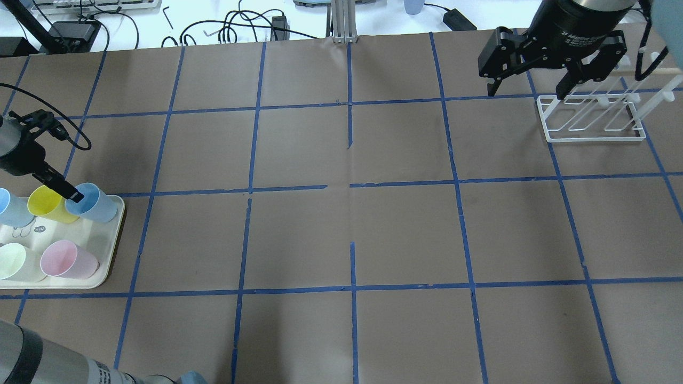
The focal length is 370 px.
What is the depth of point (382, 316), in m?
0.761
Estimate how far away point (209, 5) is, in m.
1.284
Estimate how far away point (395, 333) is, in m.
0.744
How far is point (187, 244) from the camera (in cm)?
84.2
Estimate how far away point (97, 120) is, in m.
1.002
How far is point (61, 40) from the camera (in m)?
1.218
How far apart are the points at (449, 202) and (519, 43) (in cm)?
47.5
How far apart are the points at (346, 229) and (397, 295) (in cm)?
18.2
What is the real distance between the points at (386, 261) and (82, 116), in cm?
90.1
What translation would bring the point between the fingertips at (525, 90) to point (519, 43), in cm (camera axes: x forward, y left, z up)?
-8.5, 4.8, 3.1
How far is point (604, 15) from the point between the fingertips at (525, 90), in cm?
16.3
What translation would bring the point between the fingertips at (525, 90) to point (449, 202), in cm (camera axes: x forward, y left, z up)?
34.7, 0.6, -16.3
